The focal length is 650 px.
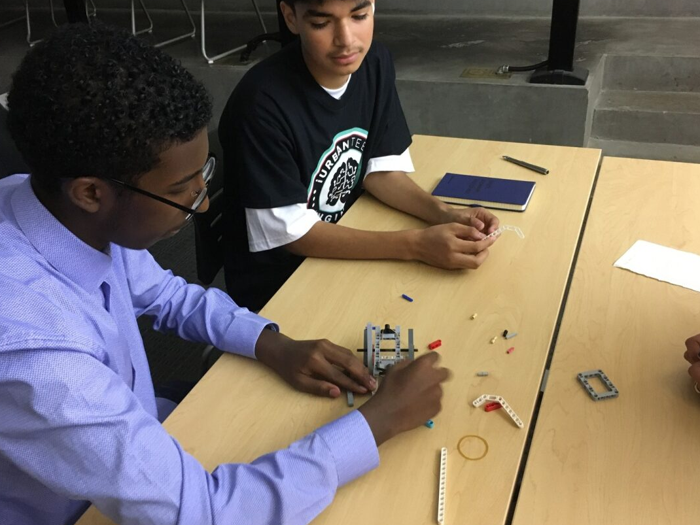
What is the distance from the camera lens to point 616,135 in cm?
339

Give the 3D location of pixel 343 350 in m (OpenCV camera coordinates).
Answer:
(-0.01, 0.14, 1.06)

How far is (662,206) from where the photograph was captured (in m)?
1.51

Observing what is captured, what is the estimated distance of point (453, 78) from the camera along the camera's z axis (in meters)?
3.25

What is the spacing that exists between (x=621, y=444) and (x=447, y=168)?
1.01 meters

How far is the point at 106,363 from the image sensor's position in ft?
2.82

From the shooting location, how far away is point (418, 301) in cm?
124

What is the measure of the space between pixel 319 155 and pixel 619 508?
99 cm

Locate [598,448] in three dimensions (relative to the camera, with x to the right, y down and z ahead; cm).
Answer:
(35, 26, 91)

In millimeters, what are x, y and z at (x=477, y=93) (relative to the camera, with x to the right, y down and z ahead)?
(624, -831, 3169)

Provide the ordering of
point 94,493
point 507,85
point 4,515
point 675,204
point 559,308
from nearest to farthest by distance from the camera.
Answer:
point 94,493, point 4,515, point 559,308, point 675,204, point 507,85

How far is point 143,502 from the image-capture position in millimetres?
736

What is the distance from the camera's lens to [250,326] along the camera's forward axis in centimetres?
113

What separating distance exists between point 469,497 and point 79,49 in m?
0.73

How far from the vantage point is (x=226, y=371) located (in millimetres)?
1104

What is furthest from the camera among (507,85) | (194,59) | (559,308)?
(194,59)

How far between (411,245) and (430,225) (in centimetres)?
17

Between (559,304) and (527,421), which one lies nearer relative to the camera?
(527,421)

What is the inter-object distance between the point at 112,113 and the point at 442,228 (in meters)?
0.76

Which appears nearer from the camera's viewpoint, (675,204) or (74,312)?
(74,312)

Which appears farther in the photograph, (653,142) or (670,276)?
(653,142)

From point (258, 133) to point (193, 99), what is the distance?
1.84ft

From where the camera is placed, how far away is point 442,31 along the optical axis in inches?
160
